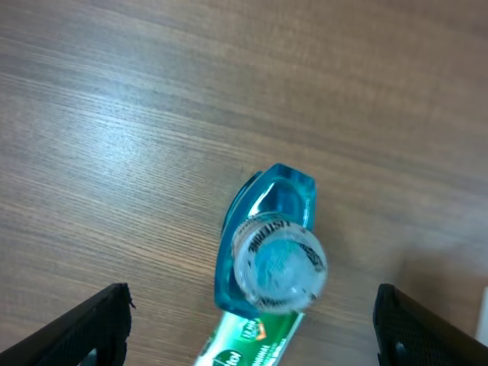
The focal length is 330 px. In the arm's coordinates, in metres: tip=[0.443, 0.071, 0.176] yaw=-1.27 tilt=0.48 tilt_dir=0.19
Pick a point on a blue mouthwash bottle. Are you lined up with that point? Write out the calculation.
Blue mouthwash bottle: pixel (270, 263)
Spot straight below the gripper: (247, 279)
Offset right in the image ~ 0.008 m
Offset up in the image ~ 0.006 m
Image right, in the arm's axes = (cos(yaw), sin(yaw)) = (cos(-1.27), sin(-1.27)) = (0.296, -0.955)
Image up, in the arm's axes = (-sin(yaw), cos(yaw)) = (0.955, 0.296)
Move = offset right * image right + offset up * image up = 0.008 * (0.296, -0.955) + 0.006 * (0.955, 0.296) = (0.008, -0.006) m
Goal = tip + move = (0.443, 0.071) + (0.008, -0.006) = (0.451, 0.065) m
Distance to move = sqrt(0.008**2 + (-0.006)**2) = 0.010 m
Lined up (within 0.02 m)? 0.010 < 0.02, so yes
